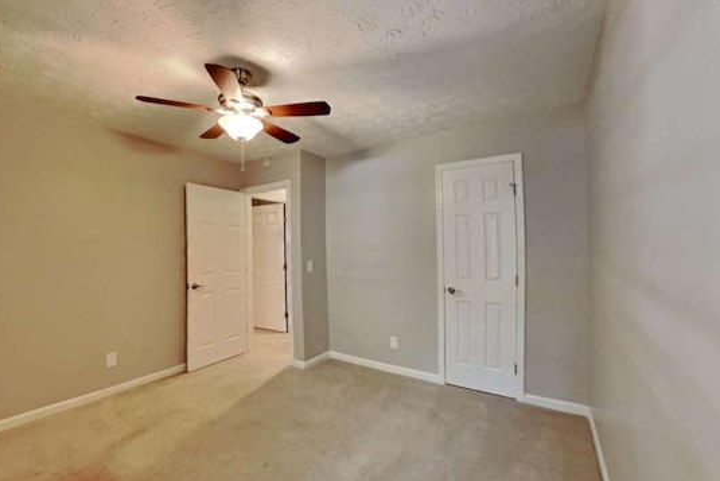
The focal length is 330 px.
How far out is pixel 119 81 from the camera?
2.13m

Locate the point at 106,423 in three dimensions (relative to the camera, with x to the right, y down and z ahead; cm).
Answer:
(-194, 140, 232)

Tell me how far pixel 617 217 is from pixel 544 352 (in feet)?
5.20

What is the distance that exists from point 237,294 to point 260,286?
1.48 m

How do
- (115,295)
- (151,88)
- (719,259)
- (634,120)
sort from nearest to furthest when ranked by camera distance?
(719,259) < (634,120) < (151,88) < (115,295)

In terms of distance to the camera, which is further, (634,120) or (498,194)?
(498,194)

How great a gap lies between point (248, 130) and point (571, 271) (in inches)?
102

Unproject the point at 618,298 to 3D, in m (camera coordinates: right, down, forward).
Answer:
(1.15, 0.27, 1.57)

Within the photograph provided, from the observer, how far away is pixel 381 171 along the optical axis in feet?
11.7

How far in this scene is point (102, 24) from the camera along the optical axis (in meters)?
1.61

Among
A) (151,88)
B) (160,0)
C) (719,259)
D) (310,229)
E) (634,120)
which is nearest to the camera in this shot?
(719,259)

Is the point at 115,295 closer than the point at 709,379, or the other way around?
the point at 709,379

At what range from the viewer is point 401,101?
8.53ft

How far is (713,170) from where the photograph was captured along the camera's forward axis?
0.71 metres

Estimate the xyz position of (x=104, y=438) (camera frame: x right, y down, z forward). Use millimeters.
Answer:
(-1799, 1391, 2128)

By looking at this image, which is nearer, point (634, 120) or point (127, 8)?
point (634, 120)

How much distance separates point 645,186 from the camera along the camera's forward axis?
115 centimetres

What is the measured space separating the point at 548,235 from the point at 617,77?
148cm

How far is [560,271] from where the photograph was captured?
2727 millimetres

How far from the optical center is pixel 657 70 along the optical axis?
3.33 feet

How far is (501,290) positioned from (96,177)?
3686 mm

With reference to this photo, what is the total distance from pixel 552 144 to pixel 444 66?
1.23 metres

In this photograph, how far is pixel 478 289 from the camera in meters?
3.03
